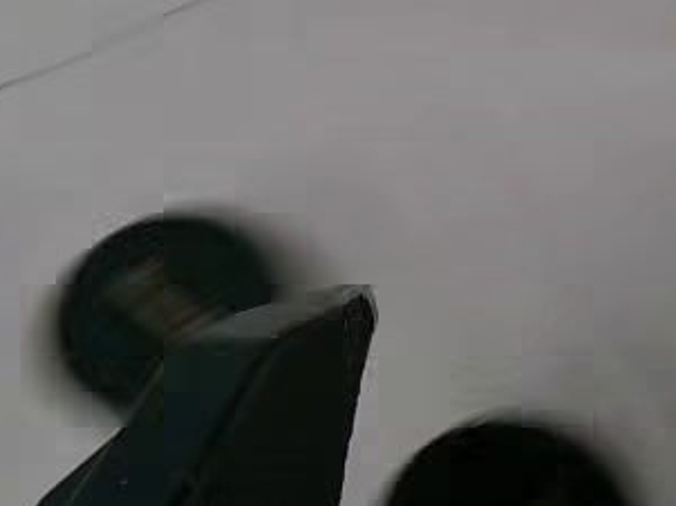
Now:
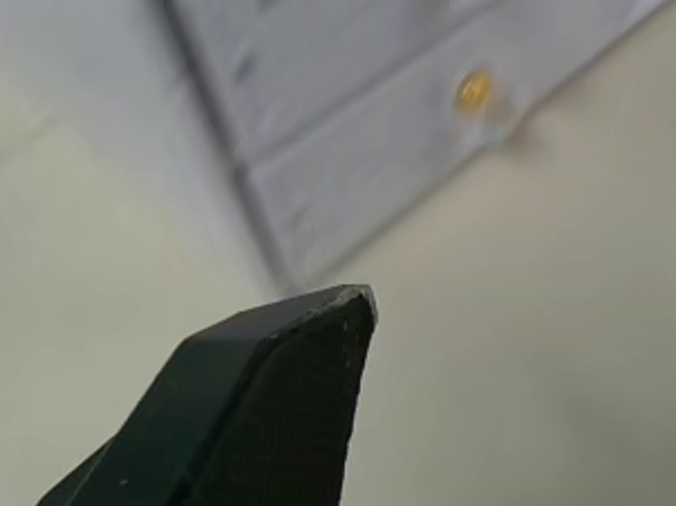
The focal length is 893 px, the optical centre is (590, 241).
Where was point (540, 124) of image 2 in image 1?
out of view
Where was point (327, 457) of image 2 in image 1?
on the gripper
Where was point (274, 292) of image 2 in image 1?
out of view
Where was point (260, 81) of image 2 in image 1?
out of view
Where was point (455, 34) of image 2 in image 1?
out of view
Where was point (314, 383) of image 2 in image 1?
on the gripper
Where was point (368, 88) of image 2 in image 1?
out of view
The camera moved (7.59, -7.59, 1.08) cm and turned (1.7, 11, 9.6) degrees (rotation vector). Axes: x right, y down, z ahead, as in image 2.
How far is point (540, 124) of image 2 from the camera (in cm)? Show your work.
In image 1: out of view, so can't triangulate
Estimated depth ≈ 31.2 cm
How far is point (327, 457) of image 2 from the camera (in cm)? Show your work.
In image 1: it moves with the camera, so can't triangulate
Estimated depth ≈ 8.4 cm
